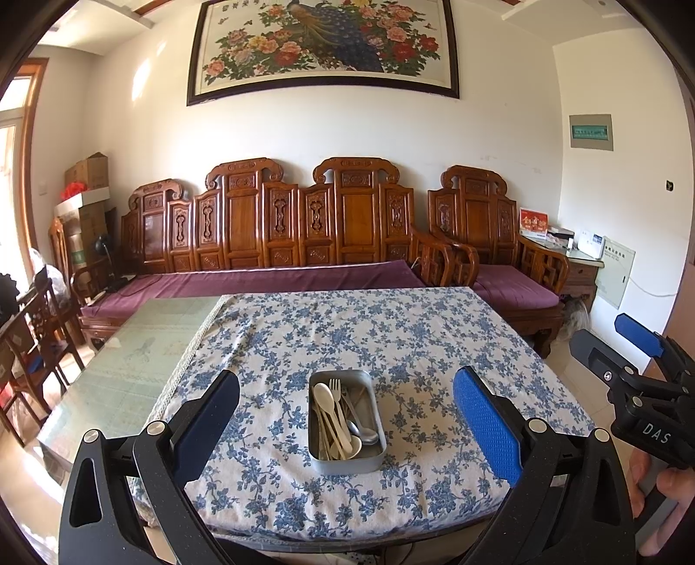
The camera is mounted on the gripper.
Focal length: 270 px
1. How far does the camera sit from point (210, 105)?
1.25 m.
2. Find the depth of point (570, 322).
1.41 m.
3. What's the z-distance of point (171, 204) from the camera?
1.46 m.
